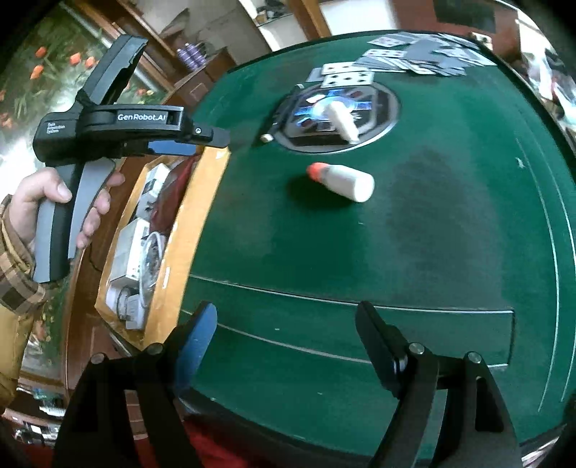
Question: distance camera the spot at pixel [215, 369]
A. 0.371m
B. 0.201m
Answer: B

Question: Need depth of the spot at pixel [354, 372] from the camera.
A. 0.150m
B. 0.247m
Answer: A

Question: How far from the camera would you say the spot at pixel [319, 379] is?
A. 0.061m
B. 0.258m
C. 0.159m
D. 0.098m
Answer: C

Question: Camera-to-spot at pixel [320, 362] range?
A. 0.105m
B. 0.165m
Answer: B

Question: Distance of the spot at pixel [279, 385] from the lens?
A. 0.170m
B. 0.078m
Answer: A

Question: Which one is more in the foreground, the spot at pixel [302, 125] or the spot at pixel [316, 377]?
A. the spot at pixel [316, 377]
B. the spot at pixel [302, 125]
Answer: A

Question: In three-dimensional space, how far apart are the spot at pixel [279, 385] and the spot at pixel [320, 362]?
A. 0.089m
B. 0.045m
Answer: B

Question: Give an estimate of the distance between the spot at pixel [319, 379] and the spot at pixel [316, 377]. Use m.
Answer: 0.003m

